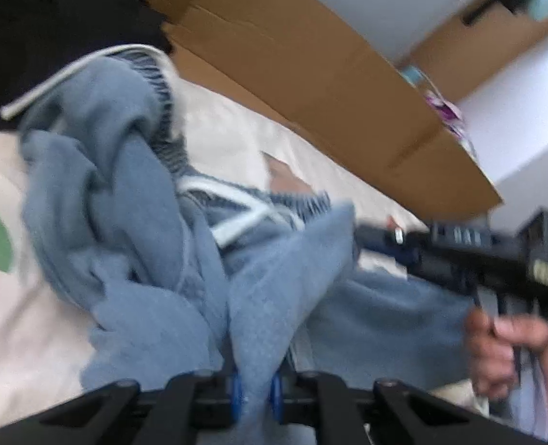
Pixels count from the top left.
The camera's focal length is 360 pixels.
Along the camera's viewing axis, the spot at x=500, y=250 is 21.6 cm out.
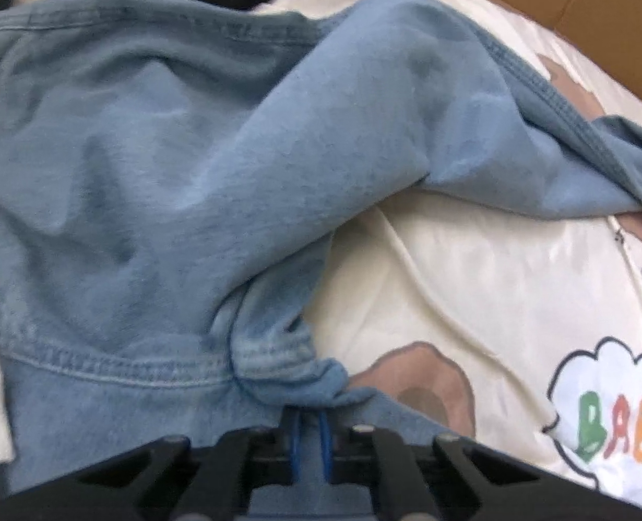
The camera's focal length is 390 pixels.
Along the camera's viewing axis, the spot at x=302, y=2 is 26.7 cm out.
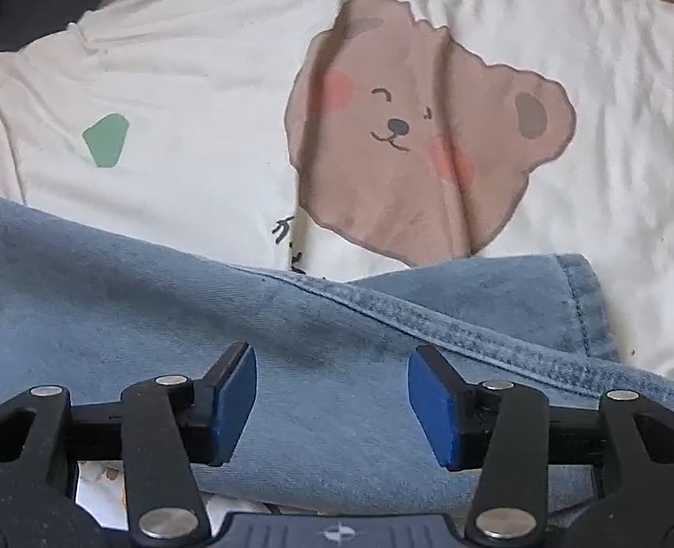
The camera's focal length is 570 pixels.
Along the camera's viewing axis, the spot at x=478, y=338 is 25.6 cm out.
